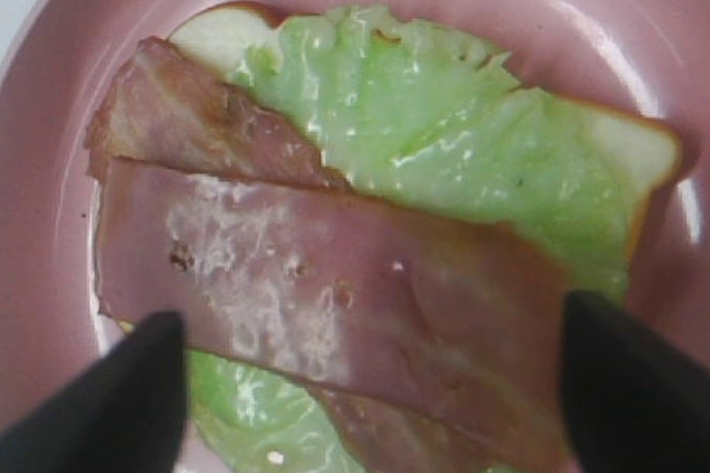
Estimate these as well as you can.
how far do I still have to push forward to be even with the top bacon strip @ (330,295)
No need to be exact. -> 5cm
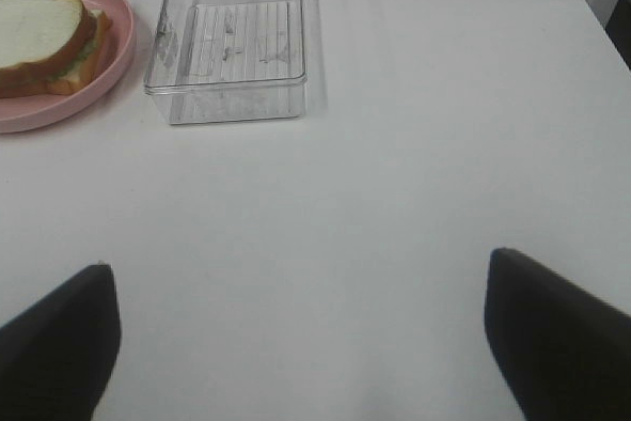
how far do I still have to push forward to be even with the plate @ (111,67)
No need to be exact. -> 38cm
